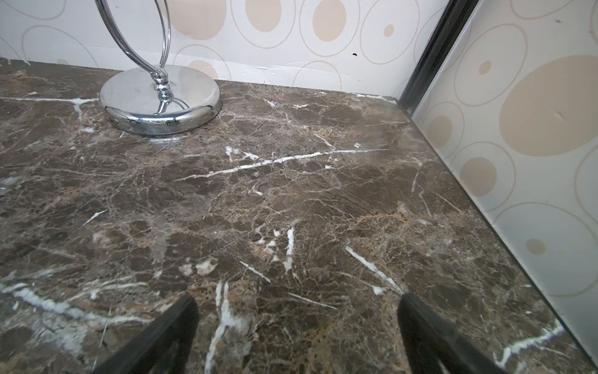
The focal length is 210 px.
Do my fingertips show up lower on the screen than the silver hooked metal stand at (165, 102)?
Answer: yes
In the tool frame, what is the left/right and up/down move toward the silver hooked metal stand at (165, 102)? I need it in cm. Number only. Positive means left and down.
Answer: (17.2, -5.8)
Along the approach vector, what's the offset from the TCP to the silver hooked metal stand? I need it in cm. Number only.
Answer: 22.0
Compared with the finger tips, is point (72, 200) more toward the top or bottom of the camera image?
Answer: top
